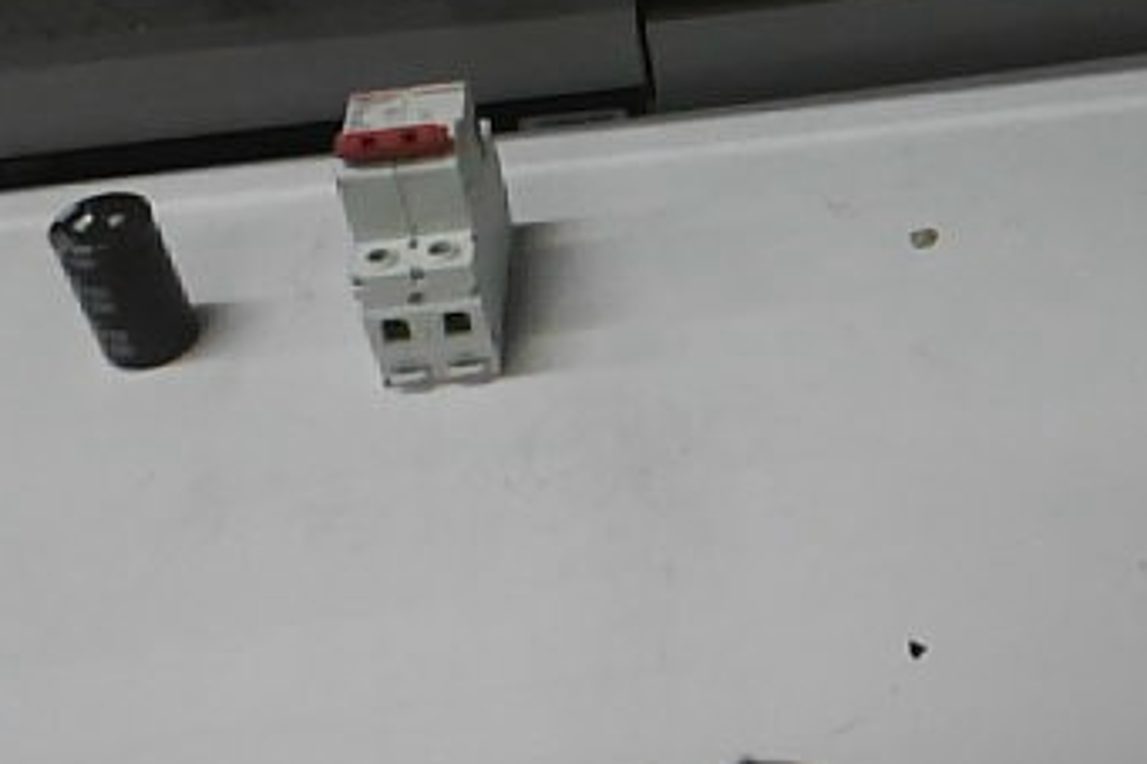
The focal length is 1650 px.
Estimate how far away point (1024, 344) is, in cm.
47.2
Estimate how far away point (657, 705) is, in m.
0.390
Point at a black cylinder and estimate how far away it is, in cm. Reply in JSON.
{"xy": [109, 247], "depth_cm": 48.1}
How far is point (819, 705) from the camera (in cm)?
38.4
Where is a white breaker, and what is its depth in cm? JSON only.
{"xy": [425, 196], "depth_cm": 46.2}
